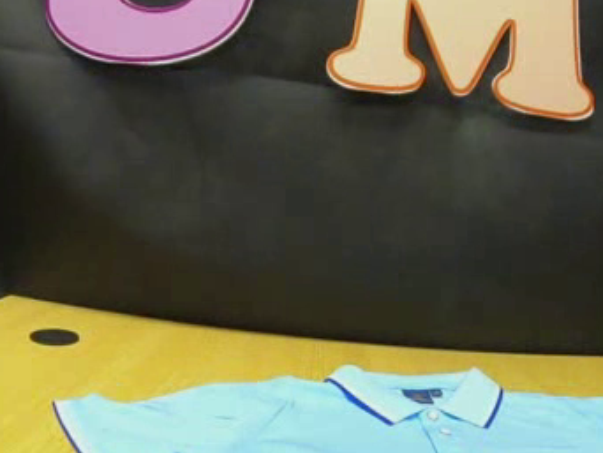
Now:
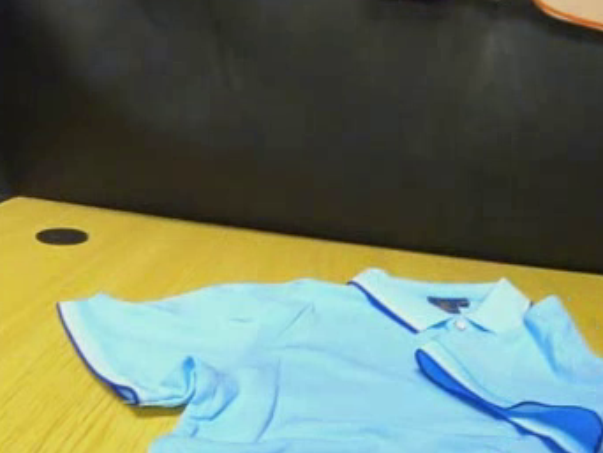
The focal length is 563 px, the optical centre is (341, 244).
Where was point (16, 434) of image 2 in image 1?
out of view
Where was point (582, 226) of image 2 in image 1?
[553, 310]
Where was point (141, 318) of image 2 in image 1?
[132, 416]
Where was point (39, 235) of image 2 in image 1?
[32, 335]
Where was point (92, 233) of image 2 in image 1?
[83, 334]
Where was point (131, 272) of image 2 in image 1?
[121, 373]
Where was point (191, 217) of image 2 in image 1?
[176, 316]
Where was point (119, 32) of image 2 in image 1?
[102, 138]
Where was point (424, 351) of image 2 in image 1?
[398, 441]
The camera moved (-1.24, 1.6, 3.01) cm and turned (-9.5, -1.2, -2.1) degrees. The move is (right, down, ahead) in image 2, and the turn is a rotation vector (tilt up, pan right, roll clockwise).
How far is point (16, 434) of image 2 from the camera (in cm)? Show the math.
In image 1: out of view, so can't triangulate
Depth: about 21.9 cm
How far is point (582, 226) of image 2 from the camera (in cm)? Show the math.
In image 1: (553, 310)
Lens distortion: too large to triangulate
Depth: about 61.8 cm
